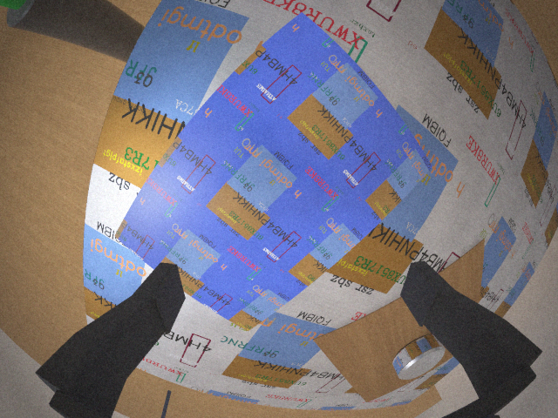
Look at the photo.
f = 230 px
i need the depth for the book at <275, 177>
Measure in cm. Reply in plain English. -> Close to 16.5 centimetres.
Between the book at <275, 177> and the can at <418, 357>, what's the distance? Measure in cm. Reply in plain English. -> Roughly 31.6 centimetres.
How far apart are pixel <335, 403> and pixel <64, 139> in real space, point to point? Measure in cm. Reply in plain English. -> Just about 150.8 centimetres.
